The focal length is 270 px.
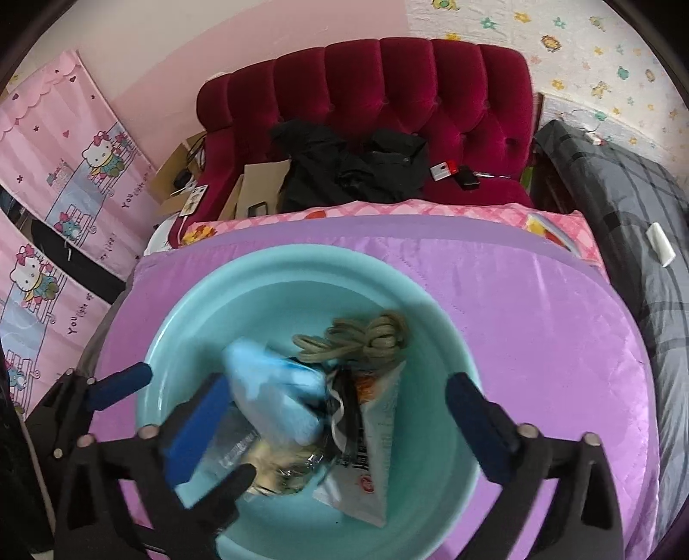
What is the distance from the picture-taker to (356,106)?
0.703 m

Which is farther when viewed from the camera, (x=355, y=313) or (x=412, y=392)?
(x=355, y=313)

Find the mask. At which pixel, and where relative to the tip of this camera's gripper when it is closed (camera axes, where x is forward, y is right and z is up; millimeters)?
(276, 396), offset (43, -45, -32)

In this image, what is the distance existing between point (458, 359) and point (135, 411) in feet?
1.309

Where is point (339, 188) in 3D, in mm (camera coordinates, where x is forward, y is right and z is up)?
(715, -2, 317)

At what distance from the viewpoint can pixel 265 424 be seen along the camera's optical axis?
16.9 cm

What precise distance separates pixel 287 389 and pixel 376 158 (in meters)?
0.722

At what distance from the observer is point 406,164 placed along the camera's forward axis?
2.325 feet

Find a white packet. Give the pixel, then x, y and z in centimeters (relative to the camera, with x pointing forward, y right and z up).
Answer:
(375, 440), at (17.3, 2.6, -10.3)

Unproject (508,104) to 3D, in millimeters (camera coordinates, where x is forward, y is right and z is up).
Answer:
(567, 562, 647)

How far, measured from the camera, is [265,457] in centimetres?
17.4

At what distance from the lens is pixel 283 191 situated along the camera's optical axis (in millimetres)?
762

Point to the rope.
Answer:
(366, 340)

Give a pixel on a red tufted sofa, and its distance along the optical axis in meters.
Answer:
[409, 95], 0.647 meters

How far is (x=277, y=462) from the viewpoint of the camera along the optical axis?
0.173 meters

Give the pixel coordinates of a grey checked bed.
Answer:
(637, 207)

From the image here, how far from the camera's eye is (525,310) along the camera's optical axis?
22.5cm

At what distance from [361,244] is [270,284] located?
129mm

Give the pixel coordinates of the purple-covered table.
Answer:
[538,328]

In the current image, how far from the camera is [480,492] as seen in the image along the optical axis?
16.4cm

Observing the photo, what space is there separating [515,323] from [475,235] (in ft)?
0.373

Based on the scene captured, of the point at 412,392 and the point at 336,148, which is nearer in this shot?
the point at 412,392
